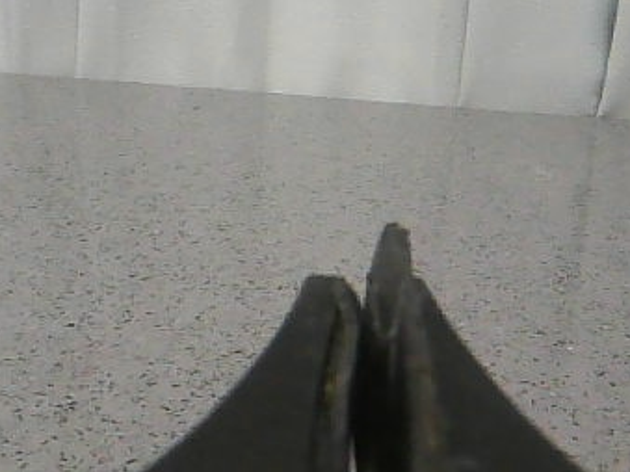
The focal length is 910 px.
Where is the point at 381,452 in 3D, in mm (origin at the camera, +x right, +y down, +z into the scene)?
(7, 23, 102)

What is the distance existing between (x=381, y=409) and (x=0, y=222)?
397mm

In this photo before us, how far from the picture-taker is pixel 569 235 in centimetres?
48.8

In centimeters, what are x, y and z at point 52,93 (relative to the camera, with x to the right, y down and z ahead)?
(-20.1, -11.0, 71.1)

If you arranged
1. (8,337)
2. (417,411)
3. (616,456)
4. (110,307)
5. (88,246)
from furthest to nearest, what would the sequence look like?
(88,246) → (110,307) → (8,337) → (616,456) → (417,411)

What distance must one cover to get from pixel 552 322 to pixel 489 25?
15.13 inches

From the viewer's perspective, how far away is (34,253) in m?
0.433

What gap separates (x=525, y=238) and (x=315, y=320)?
38.5 cm

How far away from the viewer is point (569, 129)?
0.699 metres

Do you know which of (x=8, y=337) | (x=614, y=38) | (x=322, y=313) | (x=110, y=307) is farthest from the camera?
(x=614, y=38)

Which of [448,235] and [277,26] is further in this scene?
[277,26]

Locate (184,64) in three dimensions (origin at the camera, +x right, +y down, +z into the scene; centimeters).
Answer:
(-10.7, -14.1, 74.6)

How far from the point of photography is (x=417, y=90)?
74.3 centimetres

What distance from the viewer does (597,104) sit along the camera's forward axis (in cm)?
73.7

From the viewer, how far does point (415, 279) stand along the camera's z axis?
0.117 m

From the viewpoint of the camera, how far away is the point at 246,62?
743 mm

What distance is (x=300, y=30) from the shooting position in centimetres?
72.8

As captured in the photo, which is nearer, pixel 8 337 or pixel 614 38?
pixel 8 337

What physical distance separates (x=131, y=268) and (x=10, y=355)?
8.3 cm

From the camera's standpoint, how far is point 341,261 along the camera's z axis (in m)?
0.442

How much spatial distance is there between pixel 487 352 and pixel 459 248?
10.6 cm

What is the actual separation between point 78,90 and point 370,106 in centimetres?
23.2
